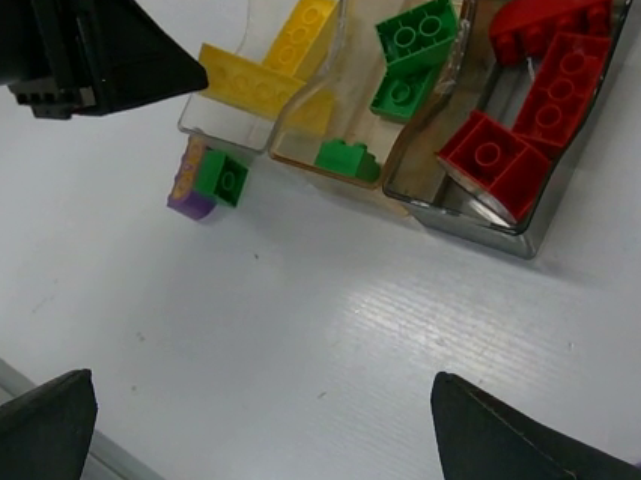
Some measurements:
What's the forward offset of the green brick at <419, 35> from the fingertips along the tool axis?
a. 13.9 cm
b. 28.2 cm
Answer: b
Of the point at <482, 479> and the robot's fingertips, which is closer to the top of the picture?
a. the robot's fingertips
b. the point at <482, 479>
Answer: a
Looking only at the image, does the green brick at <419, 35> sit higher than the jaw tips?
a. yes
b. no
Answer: a
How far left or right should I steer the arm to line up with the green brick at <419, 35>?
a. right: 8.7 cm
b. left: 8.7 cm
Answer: a
